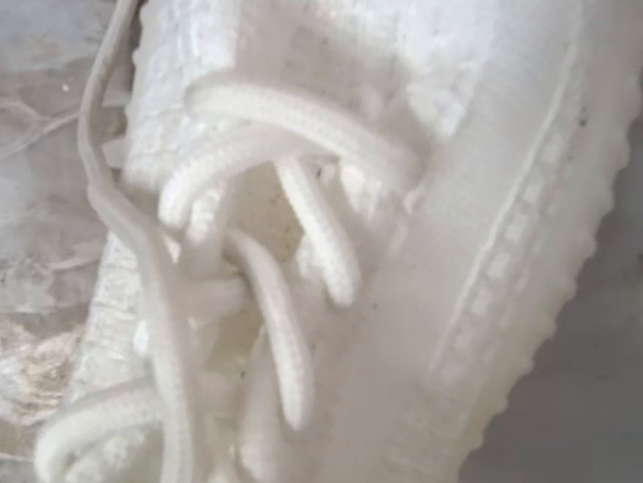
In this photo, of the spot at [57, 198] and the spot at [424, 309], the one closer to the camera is the spot at [424, 309].
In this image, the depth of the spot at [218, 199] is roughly 0.101 m.
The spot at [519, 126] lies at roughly 0.109 m from the camera.
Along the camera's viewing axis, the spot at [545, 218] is 0.111 m out.
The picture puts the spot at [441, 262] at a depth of 0.107 m.
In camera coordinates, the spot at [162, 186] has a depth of 0.107 m.
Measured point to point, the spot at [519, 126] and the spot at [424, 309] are 0.034 m apart.
